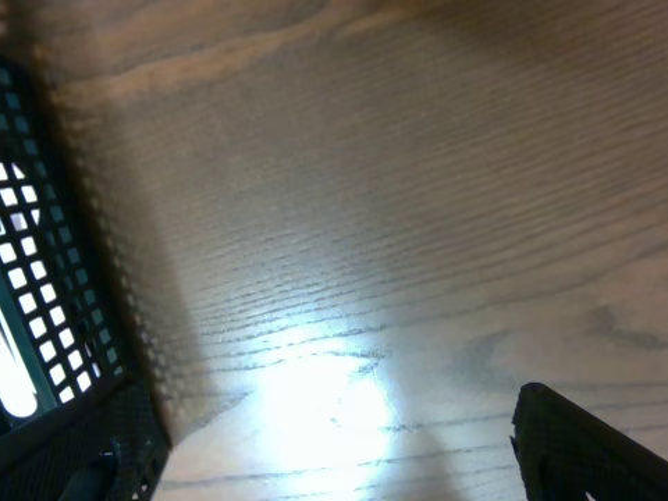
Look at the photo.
Q1. How far away from the viewer does the point at column 228, row 251 sit?
A1. About 264 millimeters

Q2. Depth to the point at column 192, row 329, please.
A2. About 277 millimeters

Q3. Give the depth of the point at column 6, row 215 relative to the camera.
A3. About 201 millimeters

Q4. The point at column 49, row 304 is how far from the camera?
A4. About 216 millimeters

